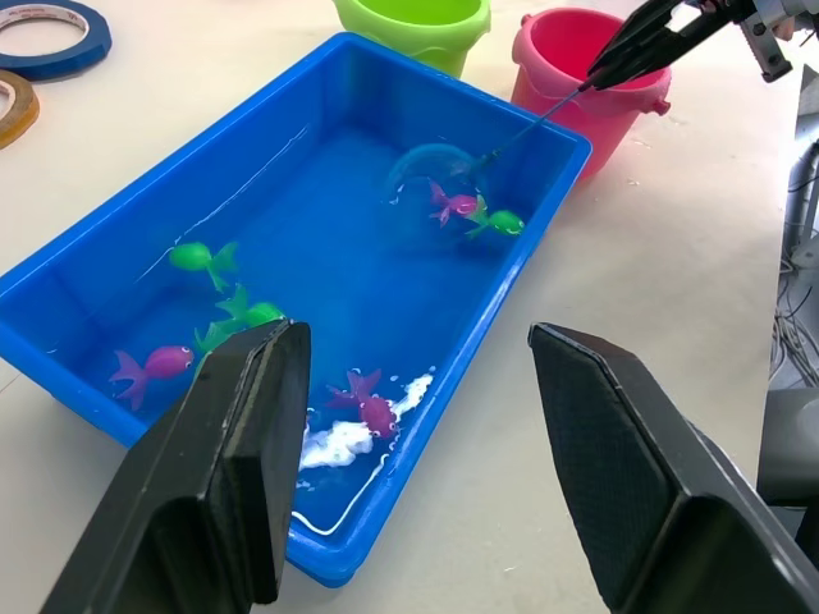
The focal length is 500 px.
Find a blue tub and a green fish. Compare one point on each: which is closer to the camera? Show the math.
Blue tub: pixel (269, 191), depth ≈ 32.3 cm
Green fish: pixel (188, 256), depth ≈ 27.0 cm
Comparison: 27.0 < 32.3
Closer: green fish
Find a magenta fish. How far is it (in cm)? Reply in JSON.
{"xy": [169, 361], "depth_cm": 24.5}
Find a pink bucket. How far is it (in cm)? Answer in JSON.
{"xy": [558, 41], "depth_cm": 37.6}
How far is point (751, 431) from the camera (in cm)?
30.7
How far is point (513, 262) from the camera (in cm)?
24.7
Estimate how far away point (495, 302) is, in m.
0.230
